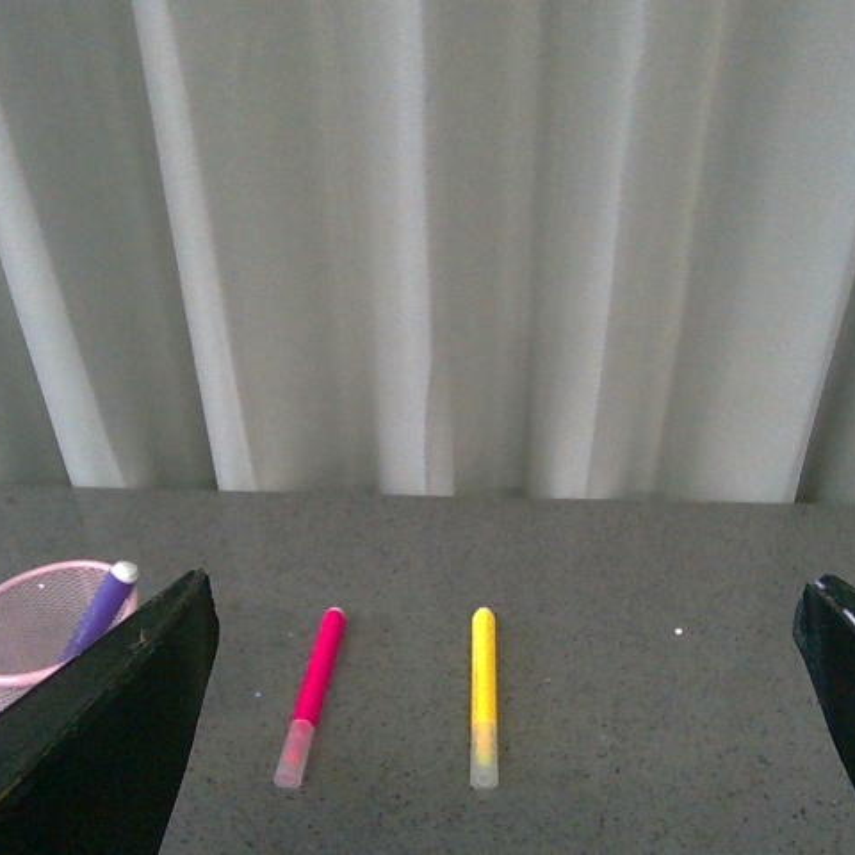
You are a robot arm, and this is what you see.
[request] How far ahead along the tool axis is the pink pen @ (291, 765) from the TCP? Give it in millimetres. Answer in a sentence.
[reply] Along the gripper's pointing direction, the pink pen @ (291, 765) lies ahead of the fingertips by 178 millimetres.
[request] how much further forward from the jaw tips to the purple pen @ (122, 578)
Give it in millimetres. Answer in a sentence.
[reply] The approach-axis offset between the TCP and the purple pen @ (122, 578) is 207 millimetres.
[request] Tell me whether the pink pen @ (291, 765) is left or right of the end effector. Answer in a sentence.
[reply] To grasp the pink pen @ (291, 765), the jaws have to slide left.
[request] State whether the purple pen @ (122, 578) appears left or right of the gripper. Answer in a sentence.
[reply] For alignment with the purple pen @ (122, 578), the direction of travel is left.
